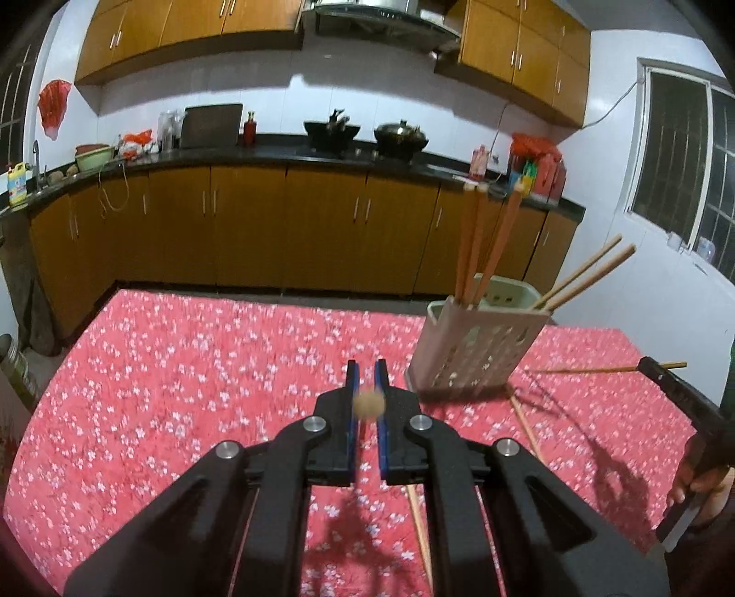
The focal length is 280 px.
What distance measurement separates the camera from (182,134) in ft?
4.206

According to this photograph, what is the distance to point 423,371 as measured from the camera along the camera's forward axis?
294mm

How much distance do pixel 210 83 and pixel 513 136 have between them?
216.4cm

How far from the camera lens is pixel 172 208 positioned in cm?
110.9

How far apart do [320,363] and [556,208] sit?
1.871 m

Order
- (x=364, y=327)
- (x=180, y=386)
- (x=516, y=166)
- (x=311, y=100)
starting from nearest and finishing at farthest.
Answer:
(x=180, y=386), (x=364, y=327), (x=311, y=100), (x=516, y=166)

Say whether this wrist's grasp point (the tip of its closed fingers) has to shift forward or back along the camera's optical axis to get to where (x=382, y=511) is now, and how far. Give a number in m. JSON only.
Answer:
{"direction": "forward", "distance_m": 0.065}

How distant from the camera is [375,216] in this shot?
1.346m

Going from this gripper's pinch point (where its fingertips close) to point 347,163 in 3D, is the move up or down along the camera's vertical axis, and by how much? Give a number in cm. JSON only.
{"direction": "up", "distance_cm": 65.7}

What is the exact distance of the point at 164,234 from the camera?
3.832ft

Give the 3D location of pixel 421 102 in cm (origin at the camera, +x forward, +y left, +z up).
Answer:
(149.6, -35.6, 129.4)

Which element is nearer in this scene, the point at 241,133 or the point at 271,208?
the point at 271,208

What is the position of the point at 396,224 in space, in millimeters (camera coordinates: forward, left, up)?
(1383, -151, 378)

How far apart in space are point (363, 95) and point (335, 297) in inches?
50.56

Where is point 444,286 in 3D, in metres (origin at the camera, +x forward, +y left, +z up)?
(1.659, -0.472, 0.079)

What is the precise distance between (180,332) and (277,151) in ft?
4.105

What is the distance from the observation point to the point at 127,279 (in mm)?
1240

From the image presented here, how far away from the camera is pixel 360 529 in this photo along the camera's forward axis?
0.584 feet

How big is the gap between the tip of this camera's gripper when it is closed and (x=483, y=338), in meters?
0.174

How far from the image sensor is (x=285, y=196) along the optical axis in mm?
1215

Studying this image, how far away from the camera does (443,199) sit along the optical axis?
134.5 cm

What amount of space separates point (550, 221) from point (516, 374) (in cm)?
159.2

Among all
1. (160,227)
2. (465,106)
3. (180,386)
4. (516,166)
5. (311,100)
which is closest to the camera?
(180,386)

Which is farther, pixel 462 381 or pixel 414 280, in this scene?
pixel 414 280

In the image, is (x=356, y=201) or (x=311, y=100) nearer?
(x=356, y=201)

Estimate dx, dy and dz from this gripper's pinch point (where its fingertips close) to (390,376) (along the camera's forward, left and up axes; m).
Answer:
(0.210, -0.029, -0.060)

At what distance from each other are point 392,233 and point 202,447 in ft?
4.342
